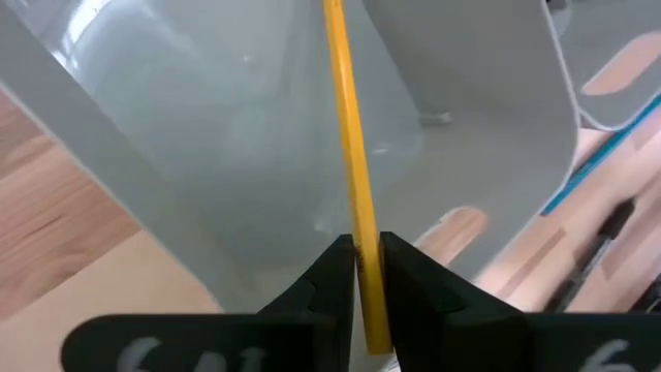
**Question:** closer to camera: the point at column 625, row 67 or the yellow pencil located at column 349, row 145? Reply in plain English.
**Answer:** Of the point at column 625, row 67 and the yellow pencil located at column 349, row 145, the one in front from the camera's view is the yellow pencil located at column 349, row 145.

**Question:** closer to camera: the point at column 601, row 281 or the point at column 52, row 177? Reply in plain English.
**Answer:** Of the point at column 601, row 281 and the point at column 52, row 177, the one in front from the camera's view is the point at column 52, row 177.

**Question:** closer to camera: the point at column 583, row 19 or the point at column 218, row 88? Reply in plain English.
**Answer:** Of the point at column 583, row 19 and the point at column 218, row 88, the one in front from the camera's view is the point at column 218, row 88.

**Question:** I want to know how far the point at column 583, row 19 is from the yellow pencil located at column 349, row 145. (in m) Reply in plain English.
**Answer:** The 3D distance between the point at column 583, row 19 and the yellow pencil located at column 349, row 145 comes to 0.198 m.

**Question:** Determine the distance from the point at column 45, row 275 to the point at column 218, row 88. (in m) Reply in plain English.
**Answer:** Going straight from the point at column 45, row 275 to the point at column 218, row 88 covers 0.103 m.

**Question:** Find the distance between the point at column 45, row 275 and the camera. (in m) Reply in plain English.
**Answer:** From the viewpoint of this photo, the point at column 45, row 275 is 0.133 m away.

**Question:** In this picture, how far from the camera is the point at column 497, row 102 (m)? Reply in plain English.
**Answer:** The point at column 497, row 102 sits 0.136 m from the camera.

